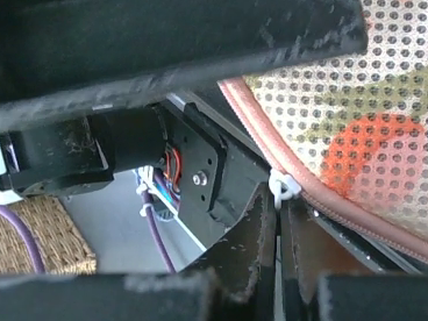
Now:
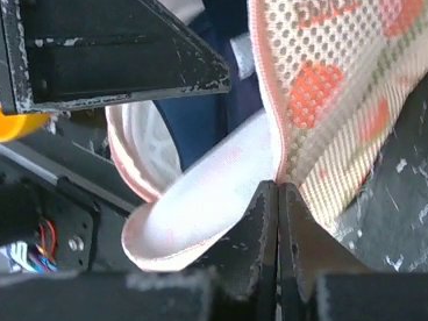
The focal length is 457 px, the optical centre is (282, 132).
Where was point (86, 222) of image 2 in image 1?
[211, 158]
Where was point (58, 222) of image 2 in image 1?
[184, 152]
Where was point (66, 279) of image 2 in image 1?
on the gripper
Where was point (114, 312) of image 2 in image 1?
on the gripper
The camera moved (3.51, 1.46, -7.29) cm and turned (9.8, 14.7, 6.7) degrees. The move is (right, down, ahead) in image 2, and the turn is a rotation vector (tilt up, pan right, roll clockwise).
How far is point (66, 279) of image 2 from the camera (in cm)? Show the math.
Match in image 1: it moves with the camera, so can't triangulate
Depth ≈ 3.4 cm
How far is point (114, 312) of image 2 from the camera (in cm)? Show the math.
Match in image 1: it moves with the camera, so can't triangulate
Depth ≈ 3.2 cm
